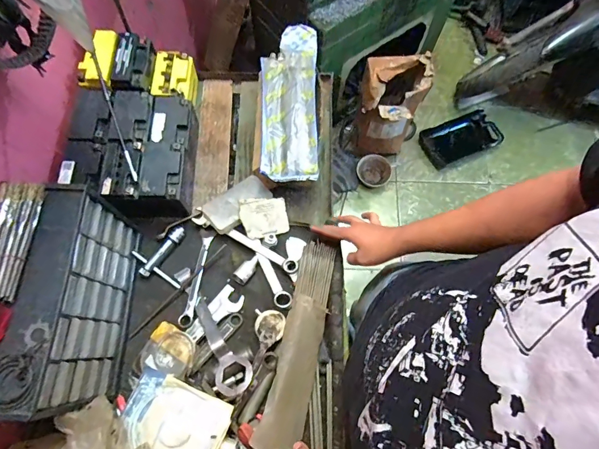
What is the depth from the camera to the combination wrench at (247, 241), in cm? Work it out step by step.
Opposite edges: (192, 213), (297, 270)
True size parallel to the image plane: about 22.6 cm
Apparent size = sqrt((297 - 192)^2 + (270 - 213)^2) = 119 px
Focal length: about 370 px
Distance = focal length * true size / apparent size = 370 * 22.6 / 119 = 70.3 cm
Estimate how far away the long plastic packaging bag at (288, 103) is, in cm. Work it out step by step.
Opposite edges: (287, 26), (289, 181)
True size parallel to the image plane: about 31.4 cm
Apparent size = sqrt((289 - 287)^2 + (181 - 26)^2) = 155 px
Distance = focal length * true size / apparent size = 370 * 31.4 / 155 = 75.0 cm
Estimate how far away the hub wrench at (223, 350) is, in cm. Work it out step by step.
Opposite edges: (203, 298), (230, 398)
True size parallel to the image plane: about 17.7 cm
Apparent size = sqrt((230 - 203)^2 + (398 - 298)^2) = 104 px
Distance = focal length * true size / apparent size = 370 * 17.7 / 104 = 63.0 cm
